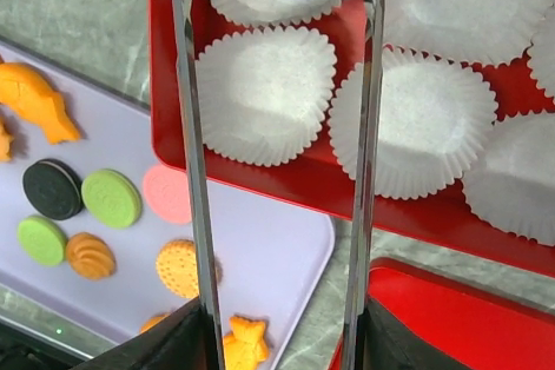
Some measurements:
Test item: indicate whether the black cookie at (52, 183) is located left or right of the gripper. left
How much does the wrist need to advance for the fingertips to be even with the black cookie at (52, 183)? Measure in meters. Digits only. 0.165
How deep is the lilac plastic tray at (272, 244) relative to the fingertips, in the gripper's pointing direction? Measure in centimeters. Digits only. 12.4
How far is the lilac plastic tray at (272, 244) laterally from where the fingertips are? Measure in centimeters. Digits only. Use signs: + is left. 1.5
